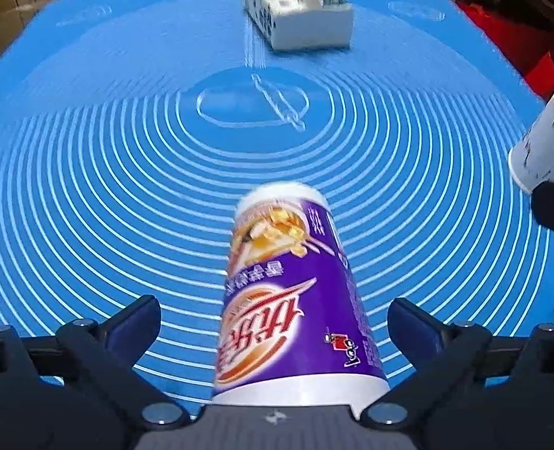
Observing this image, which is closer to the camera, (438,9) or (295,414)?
(295,414)

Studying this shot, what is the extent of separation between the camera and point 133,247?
0.232 m

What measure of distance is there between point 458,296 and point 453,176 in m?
0.105

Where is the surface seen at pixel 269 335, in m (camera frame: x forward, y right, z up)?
(0.129, -0.003, -0.038)

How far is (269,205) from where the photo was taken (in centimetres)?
18.2

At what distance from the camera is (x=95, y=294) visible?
21.1 cm

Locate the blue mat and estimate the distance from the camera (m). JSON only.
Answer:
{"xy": [121, 161], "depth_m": 0.273}

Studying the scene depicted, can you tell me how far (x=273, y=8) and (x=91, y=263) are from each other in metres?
0.285

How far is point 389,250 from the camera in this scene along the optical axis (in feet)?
0.781

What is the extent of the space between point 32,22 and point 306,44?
1.400ft

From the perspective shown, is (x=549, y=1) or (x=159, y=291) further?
(x=549, y=1)

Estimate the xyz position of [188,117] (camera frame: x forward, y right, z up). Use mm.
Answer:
(303, -73, 88)

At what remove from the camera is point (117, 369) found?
74 millimetres

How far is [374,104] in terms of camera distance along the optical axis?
1.069ft

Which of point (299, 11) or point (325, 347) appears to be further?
point (299, 11)

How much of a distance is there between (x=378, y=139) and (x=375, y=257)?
110 mm

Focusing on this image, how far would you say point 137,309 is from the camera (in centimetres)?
12.4

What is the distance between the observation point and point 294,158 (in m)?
0.281
